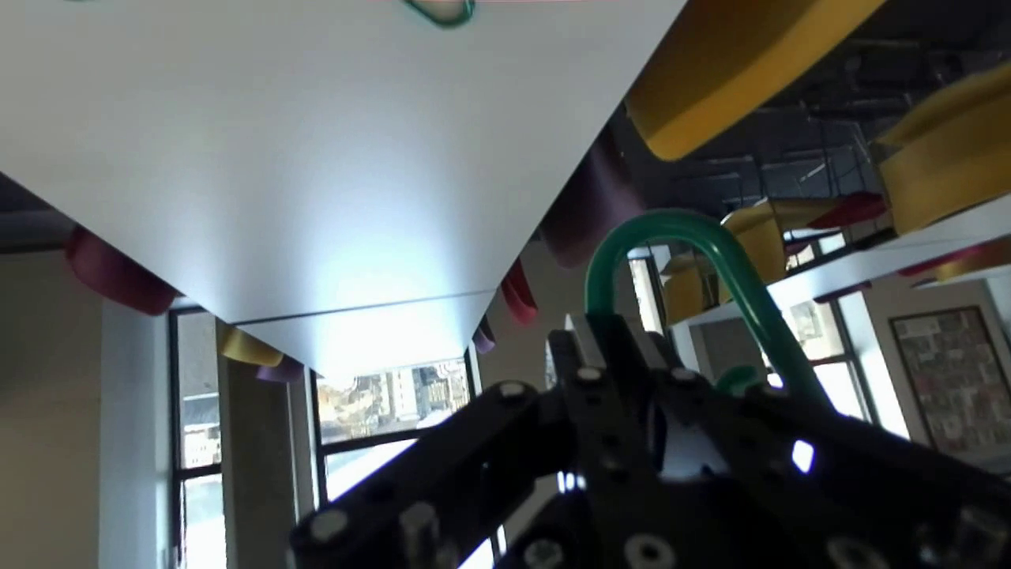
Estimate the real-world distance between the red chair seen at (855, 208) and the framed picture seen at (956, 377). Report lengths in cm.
Approx. 257.5 cm.

